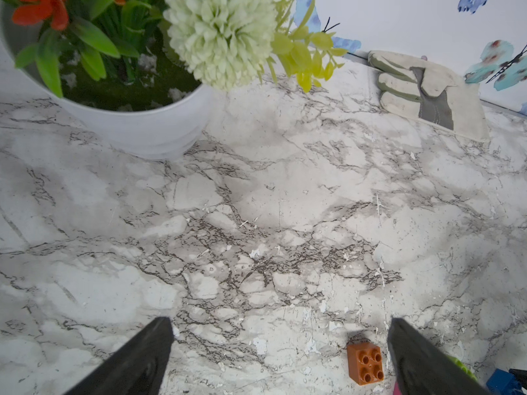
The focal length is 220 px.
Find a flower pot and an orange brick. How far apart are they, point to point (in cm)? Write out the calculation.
Flower pot: pixel (158, 133), depth ≈ 16.8 cm
Orange brick: pixel (364, 358), depth ≈ 24.8 cm
Offset across the image ≈ 28.4 cm
Depth offset = 24.8 − 16.8 = 8.0 cm
Distance = √(offset across the image² + depth offset²) = √(28.4² + 8.0²) = 29.5 cm
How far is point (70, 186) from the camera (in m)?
0.221
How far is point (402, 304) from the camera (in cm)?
29.8
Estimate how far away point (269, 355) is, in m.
0.238
